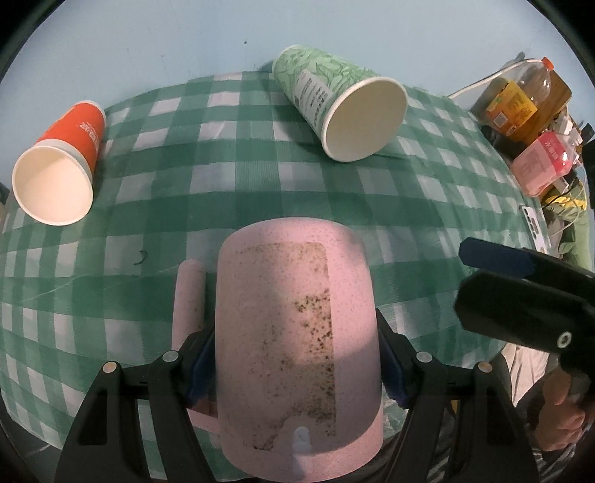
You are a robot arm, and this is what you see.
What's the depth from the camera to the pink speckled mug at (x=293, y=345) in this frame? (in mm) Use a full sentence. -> Looking through the camera, the pink speckled mug at (x=293, y=345) is about 64 millimeters away.
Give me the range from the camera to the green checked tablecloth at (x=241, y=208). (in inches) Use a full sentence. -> The depth of the green checked tablecloth at (x=241, y=208) is 6.2 inches.
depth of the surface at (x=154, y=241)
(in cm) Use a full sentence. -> From the viewpoint of this photo, the surface at (x=154, y=241) is 13.9 centimeters away.
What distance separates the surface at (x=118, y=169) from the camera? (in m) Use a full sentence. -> From where the picture was taken, the surface at (x=118, y=169) is about 0.152 meters away.
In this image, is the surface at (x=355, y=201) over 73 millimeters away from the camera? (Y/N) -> Y.
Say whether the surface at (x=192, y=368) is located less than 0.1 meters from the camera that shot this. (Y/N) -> Y.
